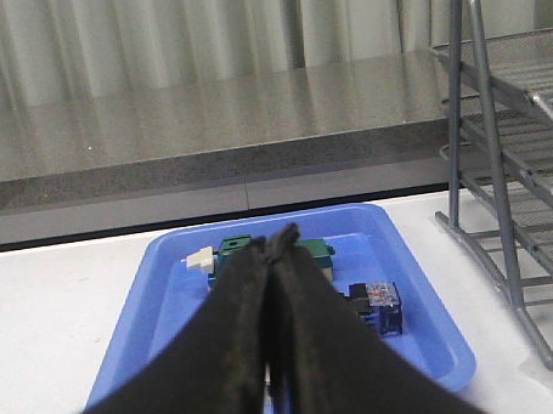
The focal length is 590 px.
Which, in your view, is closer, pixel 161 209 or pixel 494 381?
pixel 494 381

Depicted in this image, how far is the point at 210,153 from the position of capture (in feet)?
2.44

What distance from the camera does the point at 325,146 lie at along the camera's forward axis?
73.8 centimetres

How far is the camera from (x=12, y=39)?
126.7cm

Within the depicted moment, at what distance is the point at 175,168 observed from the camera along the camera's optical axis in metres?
0.75

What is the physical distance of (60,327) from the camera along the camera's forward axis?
0.59m

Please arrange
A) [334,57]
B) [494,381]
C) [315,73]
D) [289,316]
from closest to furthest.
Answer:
[289,316] → [494,381] → [315,73] → [334,57]

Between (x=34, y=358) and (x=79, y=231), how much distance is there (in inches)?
10.45

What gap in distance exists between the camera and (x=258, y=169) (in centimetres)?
75.1

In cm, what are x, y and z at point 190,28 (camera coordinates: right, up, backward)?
(-19.1, 39.5, -128.9)

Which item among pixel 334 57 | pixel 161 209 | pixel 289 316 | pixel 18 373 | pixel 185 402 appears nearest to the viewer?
pixel 185 402

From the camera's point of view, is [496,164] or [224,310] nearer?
[224,310]

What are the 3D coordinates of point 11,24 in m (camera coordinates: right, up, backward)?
(-0.570, 0.392, -1.252)

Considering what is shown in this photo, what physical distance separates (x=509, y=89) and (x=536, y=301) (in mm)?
191

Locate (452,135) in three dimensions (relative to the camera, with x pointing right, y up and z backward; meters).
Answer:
(0.169, 0.069, -0.573)

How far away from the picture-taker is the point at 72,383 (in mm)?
503

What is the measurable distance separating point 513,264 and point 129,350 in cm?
30.7

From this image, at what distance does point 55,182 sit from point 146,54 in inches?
24.49

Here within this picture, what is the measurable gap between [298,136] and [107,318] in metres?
0.32

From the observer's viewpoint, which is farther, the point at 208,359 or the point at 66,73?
the point at 66,73

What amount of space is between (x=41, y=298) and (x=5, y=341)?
0.08m

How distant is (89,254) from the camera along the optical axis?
735 mm

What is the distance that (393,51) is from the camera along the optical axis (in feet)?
4.19
